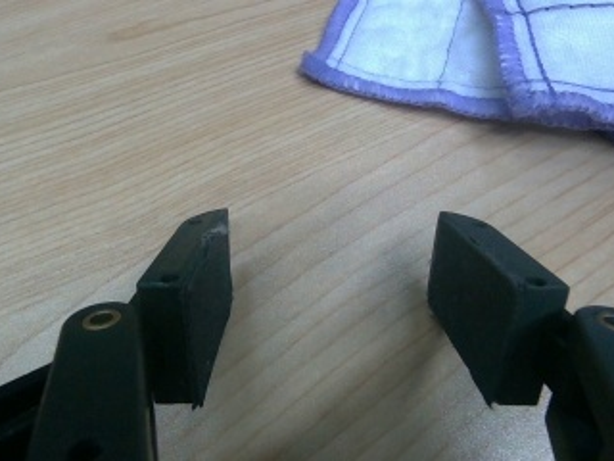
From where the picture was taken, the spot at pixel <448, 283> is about 3.4 inches away.
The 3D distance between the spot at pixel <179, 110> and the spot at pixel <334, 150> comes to 2.1 inches.
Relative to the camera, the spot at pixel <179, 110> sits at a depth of 5.4 inches.
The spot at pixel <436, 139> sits 5.3 inches from the camera.
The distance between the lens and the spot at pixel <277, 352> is 3.9 inches.
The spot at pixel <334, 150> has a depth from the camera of 5.2 inches.
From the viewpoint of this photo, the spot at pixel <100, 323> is 2.5 inches away.
